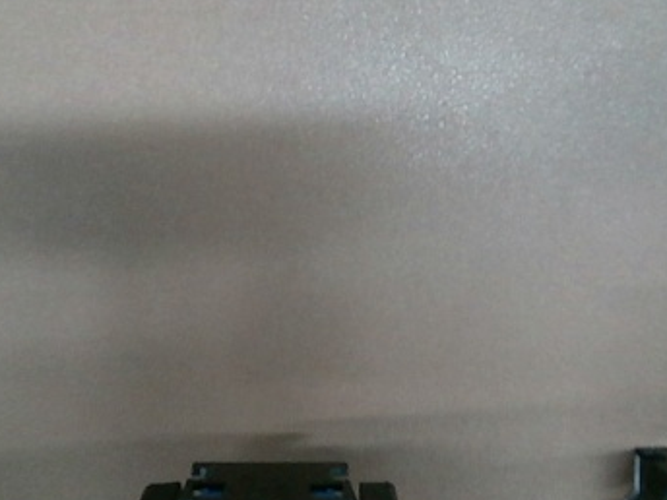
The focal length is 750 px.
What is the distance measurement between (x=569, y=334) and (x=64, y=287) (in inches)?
4.46

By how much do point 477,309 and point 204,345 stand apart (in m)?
0.062

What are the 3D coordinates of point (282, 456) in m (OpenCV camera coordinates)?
(-0.012, 0.048, 0.172)

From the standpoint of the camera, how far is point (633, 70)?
0.162 metres

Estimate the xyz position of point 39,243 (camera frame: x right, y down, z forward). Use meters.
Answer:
(-0.064, -0.001, 0.163)

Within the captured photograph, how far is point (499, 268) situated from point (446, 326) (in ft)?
0.057

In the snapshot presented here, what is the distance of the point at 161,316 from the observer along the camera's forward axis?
0.545 feet

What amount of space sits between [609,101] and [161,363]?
0.114m

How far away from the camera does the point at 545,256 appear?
6.60 inches

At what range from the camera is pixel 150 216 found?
16.3 cm

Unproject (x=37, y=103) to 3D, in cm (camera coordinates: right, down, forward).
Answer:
(-6.3, -3.1, 15.8)

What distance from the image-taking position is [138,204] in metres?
0.162

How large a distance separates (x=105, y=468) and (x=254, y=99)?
9.0 centimetres

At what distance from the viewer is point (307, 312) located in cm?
16.7

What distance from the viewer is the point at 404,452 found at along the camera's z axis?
0.173 metres

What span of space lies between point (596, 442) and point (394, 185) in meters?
0.077

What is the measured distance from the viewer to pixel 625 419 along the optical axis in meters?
0.174

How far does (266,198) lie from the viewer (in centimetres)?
16.3
